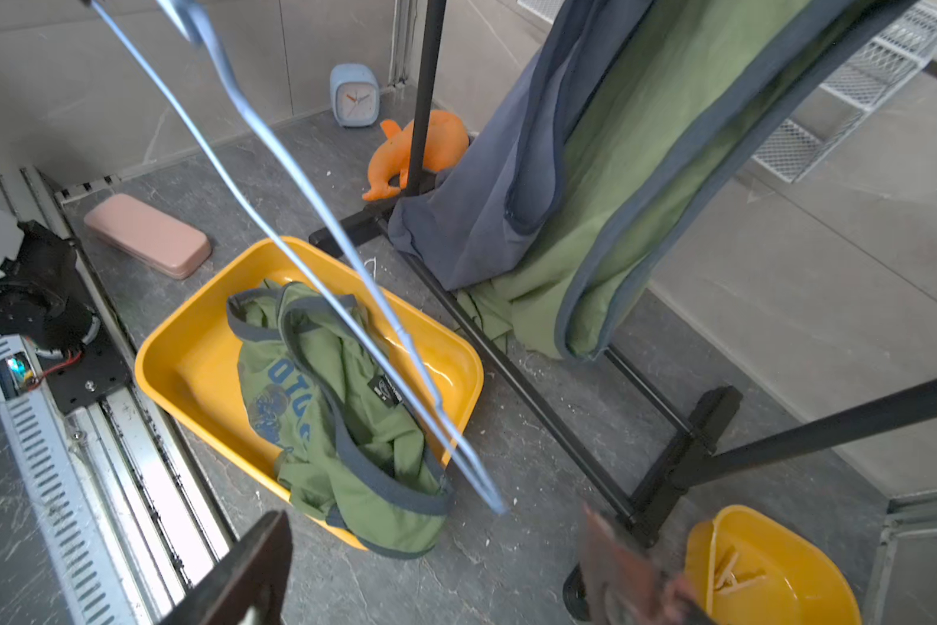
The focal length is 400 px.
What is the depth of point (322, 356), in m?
0.45
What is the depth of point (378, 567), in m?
0.43
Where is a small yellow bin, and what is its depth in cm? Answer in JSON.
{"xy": [189, 353], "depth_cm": 49.5}
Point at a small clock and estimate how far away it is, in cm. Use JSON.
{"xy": [354, 92], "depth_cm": 75.7}
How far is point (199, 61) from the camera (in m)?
0.68
